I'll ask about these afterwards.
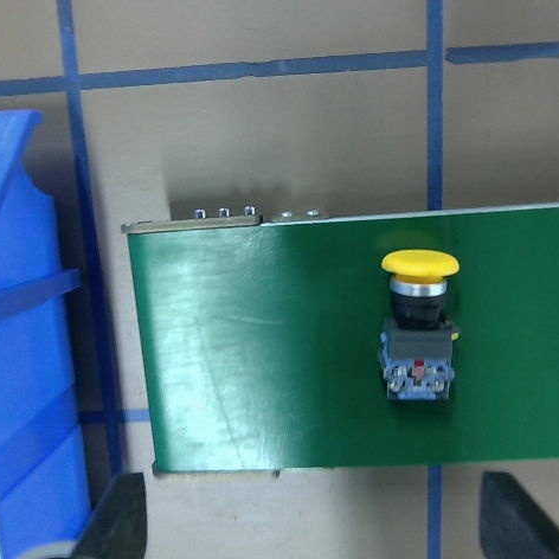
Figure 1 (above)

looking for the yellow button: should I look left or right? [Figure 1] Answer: right
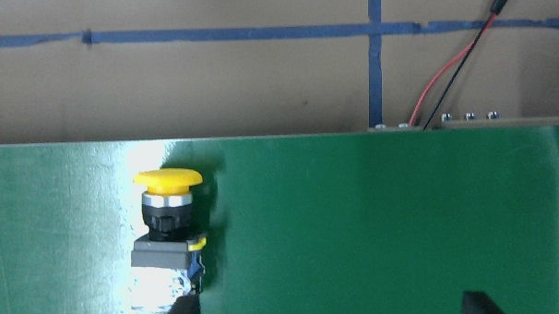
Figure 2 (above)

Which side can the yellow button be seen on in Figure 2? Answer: left
